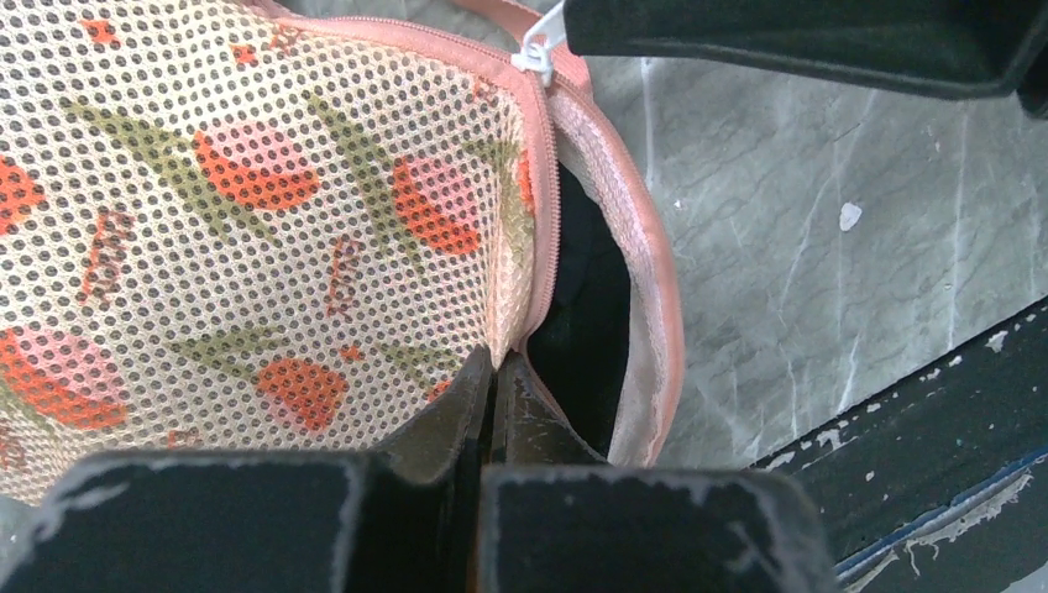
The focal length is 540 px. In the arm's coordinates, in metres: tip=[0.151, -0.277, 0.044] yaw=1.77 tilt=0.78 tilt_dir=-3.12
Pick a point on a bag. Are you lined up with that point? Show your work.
Bag: at (282, 194)
Where the gripper would land, going straight down: (487, 336)
Offset right in the picture ~ -0.055 m
Offset up in the picture ~ 0.045 m
Picture right, in the arm's axes = (cos(yaw), sin(yaw)) = (cos(1.77), sin(1.77)) = (-0.198, 0.980)
Picture up, in the arm's axes = (-sin(yaw), cos(yaw)) = (-0.980, -0.198)
Move = offset right * picture right + offset up * picture up = -0.055 * (-0.198, 0.980) + 0.045 * (-0.980, -0.198) = (-0.033, -0.063) m
New position = tip + move = (0.151, -0.277) + (-0.033, -0.063) = (0.118, -0.340) m
Length of the move = sqrt((-0.033)**2 + (-0.063)**2) = 0.071 m
Lined up (within 0.02 m)? 0.071 >= 0.02, so no
